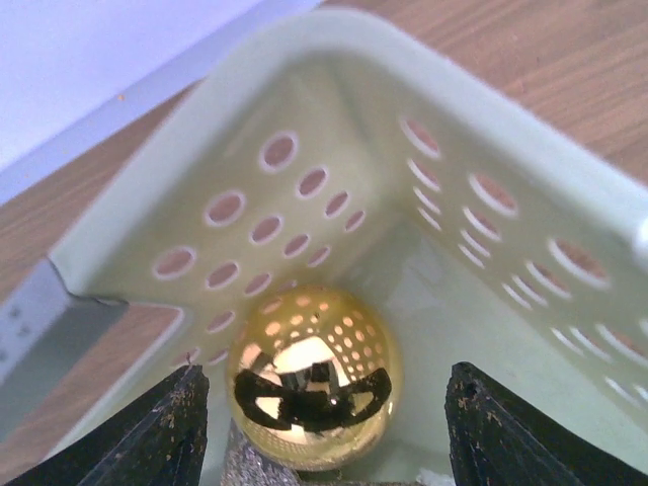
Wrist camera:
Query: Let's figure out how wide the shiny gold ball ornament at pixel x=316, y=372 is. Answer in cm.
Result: 4.4
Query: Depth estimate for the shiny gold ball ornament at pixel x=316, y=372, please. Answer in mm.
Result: 96
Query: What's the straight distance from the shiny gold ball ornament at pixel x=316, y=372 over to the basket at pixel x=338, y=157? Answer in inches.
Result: 2.0
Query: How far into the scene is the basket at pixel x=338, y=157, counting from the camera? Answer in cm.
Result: 8.5
